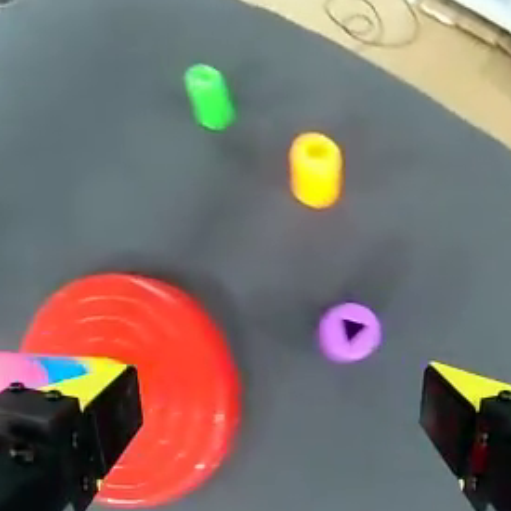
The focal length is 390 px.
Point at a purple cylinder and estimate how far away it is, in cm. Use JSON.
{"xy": [348, 331], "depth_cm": 21.5}
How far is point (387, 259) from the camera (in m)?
0.272
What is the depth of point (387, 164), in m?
0.297
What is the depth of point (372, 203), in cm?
28.7
